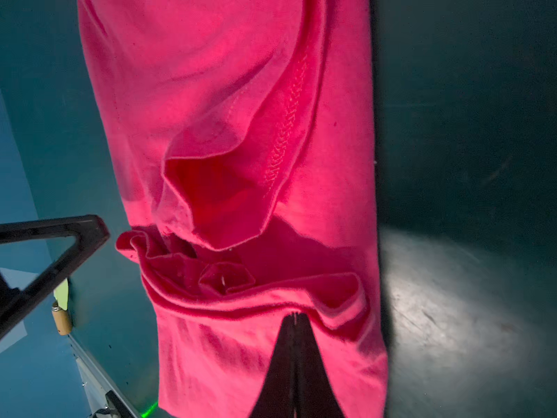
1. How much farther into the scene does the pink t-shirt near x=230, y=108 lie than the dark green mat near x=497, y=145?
33mm
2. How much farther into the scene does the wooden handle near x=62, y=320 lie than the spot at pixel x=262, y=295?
382mm
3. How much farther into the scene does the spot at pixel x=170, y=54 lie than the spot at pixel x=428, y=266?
31mm
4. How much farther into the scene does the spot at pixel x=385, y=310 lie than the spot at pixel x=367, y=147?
20mm
